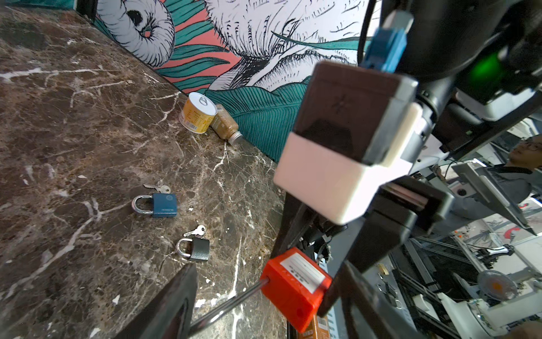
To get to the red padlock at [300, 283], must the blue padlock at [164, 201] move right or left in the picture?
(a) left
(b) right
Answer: (b) right
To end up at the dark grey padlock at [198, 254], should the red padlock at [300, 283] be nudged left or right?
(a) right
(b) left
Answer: (b) left
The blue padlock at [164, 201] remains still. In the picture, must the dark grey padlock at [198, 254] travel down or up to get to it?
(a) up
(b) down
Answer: (a) up
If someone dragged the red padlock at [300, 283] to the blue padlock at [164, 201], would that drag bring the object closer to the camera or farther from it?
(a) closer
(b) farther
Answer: (b) farther
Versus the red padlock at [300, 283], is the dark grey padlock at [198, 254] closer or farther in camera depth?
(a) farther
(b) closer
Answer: (a) farther
